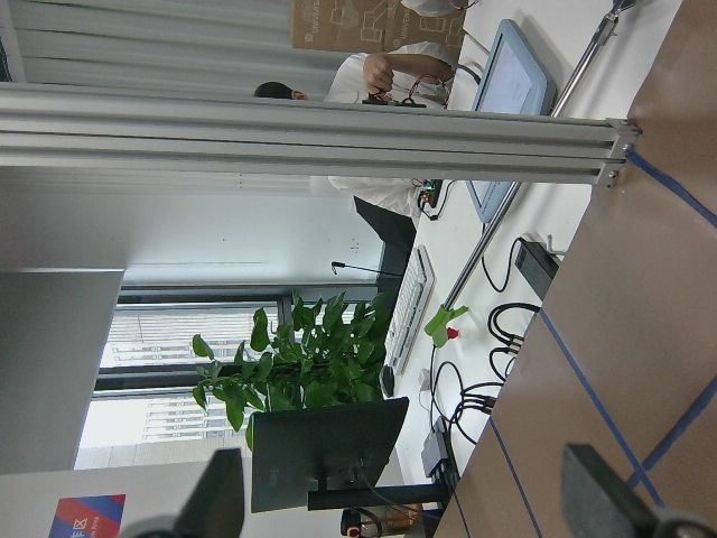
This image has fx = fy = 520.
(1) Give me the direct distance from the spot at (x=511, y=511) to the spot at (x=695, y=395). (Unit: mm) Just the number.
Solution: 416
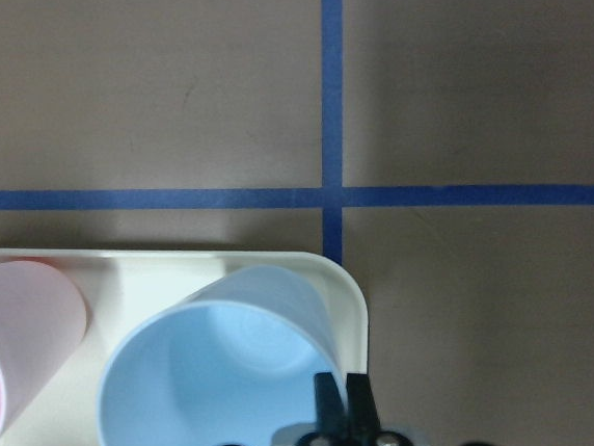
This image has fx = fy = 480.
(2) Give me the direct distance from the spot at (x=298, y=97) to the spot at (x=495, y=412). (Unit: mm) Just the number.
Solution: 195
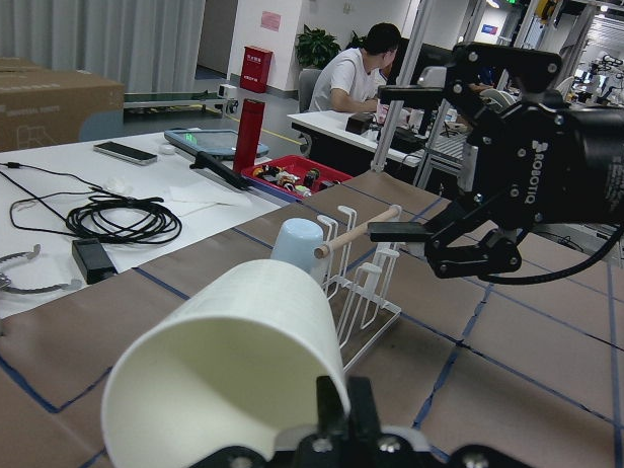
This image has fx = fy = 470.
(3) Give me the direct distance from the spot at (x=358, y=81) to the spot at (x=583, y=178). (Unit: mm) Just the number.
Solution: 2599
